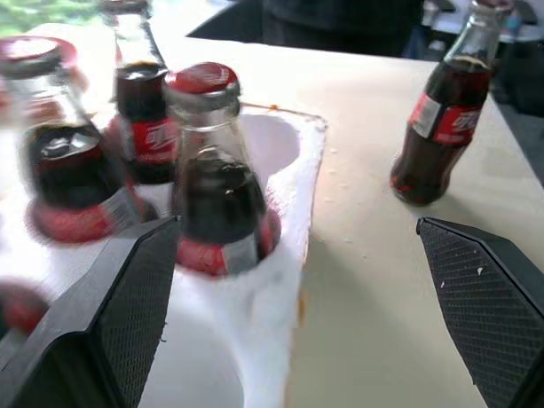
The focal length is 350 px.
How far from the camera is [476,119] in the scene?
0.28 m

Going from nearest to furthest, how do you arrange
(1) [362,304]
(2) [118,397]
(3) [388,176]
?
(2) [118,397] → (1) [362,304] → (3) [388,176]

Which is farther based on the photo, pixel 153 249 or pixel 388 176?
pixel 388 176

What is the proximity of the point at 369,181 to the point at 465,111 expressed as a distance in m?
0.11

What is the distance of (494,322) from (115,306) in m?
0.07

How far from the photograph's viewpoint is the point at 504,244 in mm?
75

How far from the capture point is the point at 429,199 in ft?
1.08

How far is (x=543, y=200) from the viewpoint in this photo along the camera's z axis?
35.6 centimetres

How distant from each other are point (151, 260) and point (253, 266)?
0.313ft

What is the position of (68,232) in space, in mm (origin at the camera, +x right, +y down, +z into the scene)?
(-102, 14, 172)

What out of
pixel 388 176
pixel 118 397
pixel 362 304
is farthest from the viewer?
pixel 388 176

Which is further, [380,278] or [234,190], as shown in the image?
[380,278]

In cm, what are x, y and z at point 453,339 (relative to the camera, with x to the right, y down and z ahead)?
(4.3, 3.2, 8.3)

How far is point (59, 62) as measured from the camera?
0.473 feet

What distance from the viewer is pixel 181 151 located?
146 millimetres

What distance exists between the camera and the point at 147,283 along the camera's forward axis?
7.6 cm

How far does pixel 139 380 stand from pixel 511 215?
37.5cm

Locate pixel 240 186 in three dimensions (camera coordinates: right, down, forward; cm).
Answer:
(-1.4, -0.8, 15.4)

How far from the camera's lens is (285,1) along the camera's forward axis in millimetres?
815

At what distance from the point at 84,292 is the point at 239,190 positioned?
9.6cm

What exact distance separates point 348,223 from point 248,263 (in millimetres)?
170

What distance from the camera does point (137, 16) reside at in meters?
0.20

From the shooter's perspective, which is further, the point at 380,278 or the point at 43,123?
the point at 380,278
